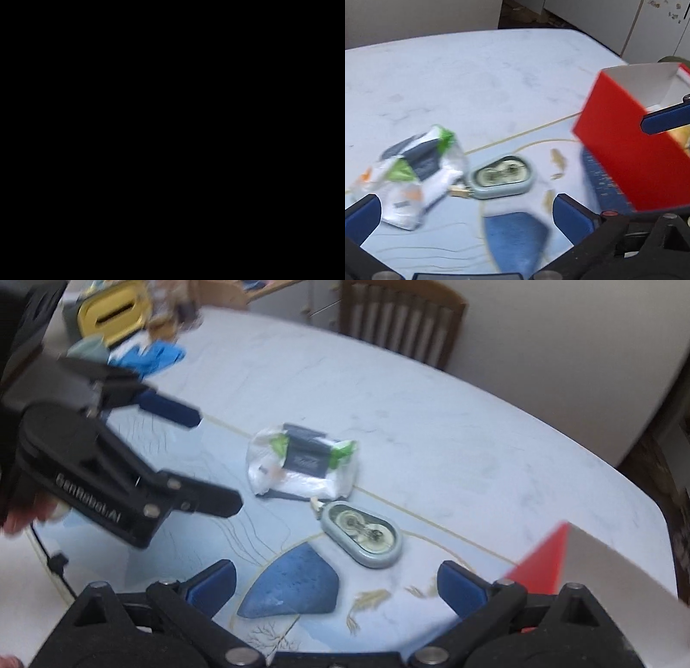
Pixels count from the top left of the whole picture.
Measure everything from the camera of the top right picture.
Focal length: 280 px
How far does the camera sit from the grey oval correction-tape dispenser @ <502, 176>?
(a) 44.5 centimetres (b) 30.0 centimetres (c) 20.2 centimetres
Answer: (b)
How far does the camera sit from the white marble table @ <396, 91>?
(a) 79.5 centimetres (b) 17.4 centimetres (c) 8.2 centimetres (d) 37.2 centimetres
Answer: (d)
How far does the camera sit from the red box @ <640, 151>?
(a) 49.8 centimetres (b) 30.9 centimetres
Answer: (b)
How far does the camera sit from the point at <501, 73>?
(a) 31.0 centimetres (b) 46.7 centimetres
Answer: (b)
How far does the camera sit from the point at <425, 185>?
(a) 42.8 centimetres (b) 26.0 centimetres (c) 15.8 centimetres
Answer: (b)
